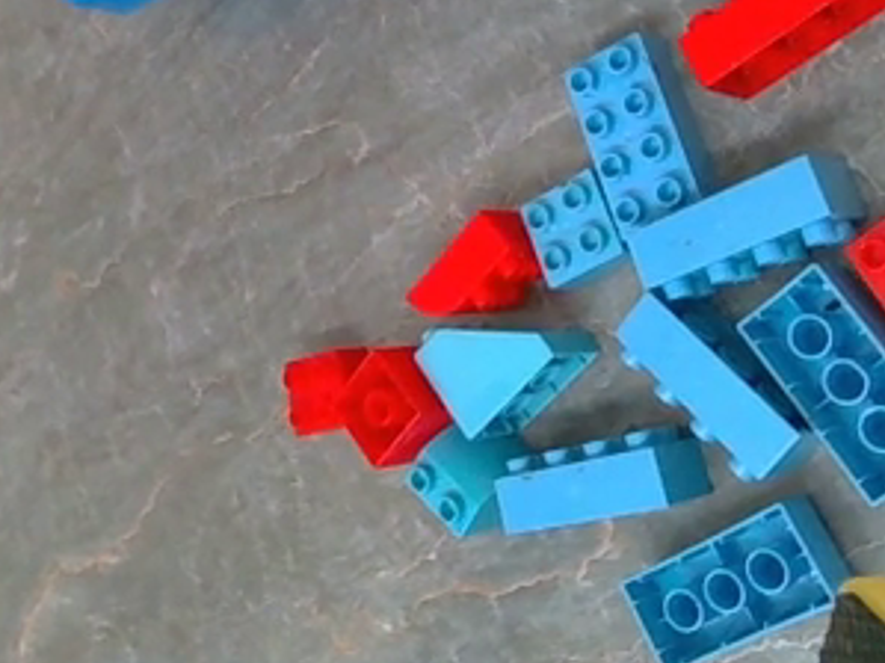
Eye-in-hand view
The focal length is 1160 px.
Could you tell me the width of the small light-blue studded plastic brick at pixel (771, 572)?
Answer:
3.2cm
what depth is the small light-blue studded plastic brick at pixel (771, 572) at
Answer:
34.8cm
